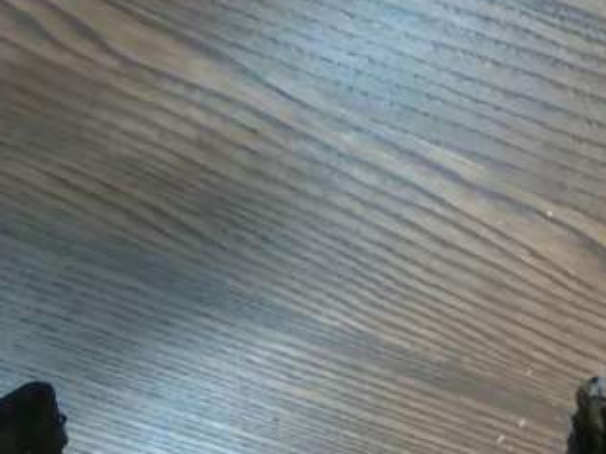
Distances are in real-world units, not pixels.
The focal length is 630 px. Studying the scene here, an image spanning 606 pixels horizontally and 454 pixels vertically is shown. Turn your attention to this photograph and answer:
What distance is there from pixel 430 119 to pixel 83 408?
0.156 meters

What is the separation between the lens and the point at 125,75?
19.1cm

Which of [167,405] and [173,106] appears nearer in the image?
[173,106]

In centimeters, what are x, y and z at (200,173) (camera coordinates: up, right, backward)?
(1.8, -3.3, -20.3)

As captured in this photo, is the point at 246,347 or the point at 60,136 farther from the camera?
the point at 246,347

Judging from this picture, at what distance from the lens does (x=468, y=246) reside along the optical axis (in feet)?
0.733

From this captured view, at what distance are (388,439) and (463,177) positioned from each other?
0.106m

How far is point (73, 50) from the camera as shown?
187mm

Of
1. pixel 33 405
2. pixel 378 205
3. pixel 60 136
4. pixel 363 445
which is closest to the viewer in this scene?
pixel 33 405

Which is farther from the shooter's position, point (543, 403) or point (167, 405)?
point (543, 403)

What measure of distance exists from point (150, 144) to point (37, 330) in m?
0.074

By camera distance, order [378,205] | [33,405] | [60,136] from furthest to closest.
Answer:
[378,205] → [60,136] → [33,405]

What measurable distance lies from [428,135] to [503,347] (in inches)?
3.53

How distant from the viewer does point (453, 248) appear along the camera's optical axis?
22.3cm

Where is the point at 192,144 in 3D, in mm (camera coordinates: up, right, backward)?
(27, -35, -200)

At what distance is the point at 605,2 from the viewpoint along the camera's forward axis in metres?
0.204

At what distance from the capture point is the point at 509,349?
0.238 meters

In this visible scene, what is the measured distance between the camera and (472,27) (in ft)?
0.658

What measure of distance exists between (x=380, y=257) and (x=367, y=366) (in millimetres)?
43

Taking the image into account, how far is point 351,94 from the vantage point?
7.95 inches

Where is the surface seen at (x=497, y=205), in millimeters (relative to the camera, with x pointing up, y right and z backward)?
(8, 70, -220)

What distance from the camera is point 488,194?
0.219 m

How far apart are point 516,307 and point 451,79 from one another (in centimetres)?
9.0
